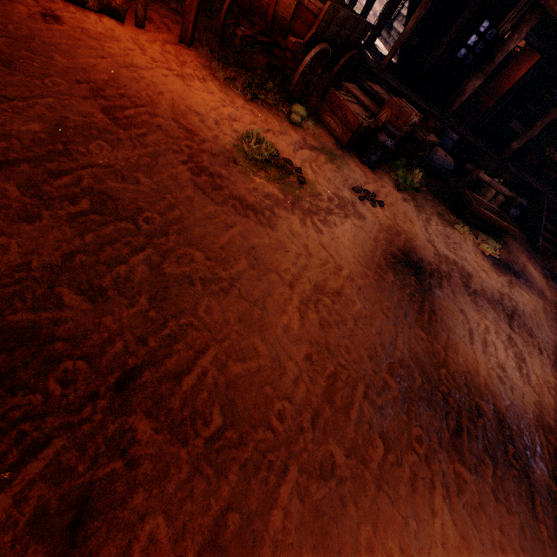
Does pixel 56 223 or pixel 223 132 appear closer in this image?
pixel 56 223

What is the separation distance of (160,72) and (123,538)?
16.7ft

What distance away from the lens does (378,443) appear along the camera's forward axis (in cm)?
230

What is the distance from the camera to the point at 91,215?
7.41ft

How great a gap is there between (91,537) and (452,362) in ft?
12.0

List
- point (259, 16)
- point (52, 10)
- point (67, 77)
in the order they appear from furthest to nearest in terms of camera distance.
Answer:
point (259, 16) > point (52, 10) > point (67, 77)

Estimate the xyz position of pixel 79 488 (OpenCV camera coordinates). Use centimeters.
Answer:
(-100, 106, 141)

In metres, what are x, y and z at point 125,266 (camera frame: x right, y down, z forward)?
(-1.18, -0.09, 2.15)

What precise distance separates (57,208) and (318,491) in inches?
112

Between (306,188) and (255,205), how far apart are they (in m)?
1.17

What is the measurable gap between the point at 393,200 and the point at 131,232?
15.6 feet

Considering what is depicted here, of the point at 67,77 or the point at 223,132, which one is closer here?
the point at 67,77

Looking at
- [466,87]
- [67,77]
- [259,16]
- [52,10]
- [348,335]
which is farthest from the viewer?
[466,87]

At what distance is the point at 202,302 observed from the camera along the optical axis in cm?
229

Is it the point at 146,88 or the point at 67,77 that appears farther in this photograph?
the point at 146,88

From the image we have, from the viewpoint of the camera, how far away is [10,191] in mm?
2051

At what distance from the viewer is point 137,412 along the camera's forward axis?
66.4 inches

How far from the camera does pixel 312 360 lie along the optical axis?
2.49 m

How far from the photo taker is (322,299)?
9.73 feet

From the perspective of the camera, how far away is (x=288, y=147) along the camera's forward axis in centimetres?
463

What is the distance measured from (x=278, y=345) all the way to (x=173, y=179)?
2.05m

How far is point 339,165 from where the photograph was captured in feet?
16.9

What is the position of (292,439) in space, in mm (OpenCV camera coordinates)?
(105, 1169, 2027)
